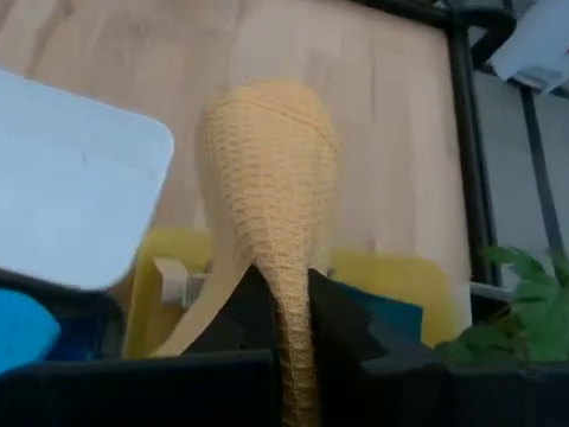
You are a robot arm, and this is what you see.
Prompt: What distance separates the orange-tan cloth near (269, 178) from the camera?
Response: It's 108 millimeters away.

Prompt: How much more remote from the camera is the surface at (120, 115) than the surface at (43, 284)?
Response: 54 millimeters behind.

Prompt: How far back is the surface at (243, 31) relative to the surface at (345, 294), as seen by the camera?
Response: My estimate is 392 millimeters.

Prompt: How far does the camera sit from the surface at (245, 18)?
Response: 489 millimeters.

